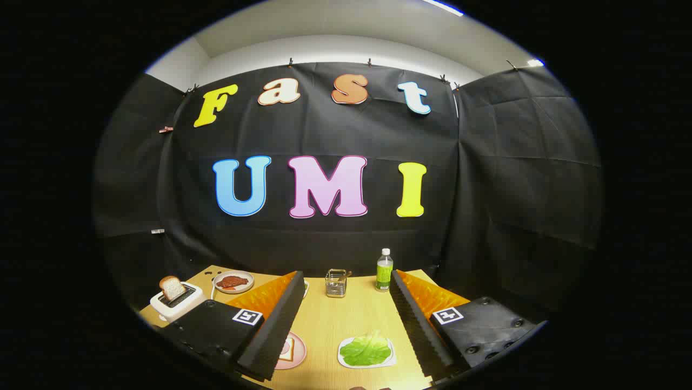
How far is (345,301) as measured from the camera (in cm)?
55.0

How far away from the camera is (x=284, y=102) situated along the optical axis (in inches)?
29.10

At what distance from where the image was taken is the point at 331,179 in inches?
30.69

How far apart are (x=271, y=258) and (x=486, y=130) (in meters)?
1.458

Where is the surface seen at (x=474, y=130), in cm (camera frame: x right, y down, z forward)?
(77.6, -51.5, 82.8)

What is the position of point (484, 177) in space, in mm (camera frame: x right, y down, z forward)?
(737, -158, 771)

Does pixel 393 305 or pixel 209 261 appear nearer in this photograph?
pixel 393 305

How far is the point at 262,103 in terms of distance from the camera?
722mm

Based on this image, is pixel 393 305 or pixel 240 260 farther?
pixel 240 260

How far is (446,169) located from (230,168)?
1.152m

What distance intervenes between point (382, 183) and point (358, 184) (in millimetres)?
118

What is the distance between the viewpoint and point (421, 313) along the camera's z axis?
0.074 m

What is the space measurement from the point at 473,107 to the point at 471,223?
0.886 meters

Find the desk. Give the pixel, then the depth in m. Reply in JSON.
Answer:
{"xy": [330, 324], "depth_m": 0.410}

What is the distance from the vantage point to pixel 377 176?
0.816m

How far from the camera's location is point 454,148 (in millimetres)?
908

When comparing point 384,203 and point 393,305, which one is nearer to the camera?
point 393,305

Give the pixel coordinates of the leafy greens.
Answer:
[366,350]

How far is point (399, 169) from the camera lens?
0.835 m
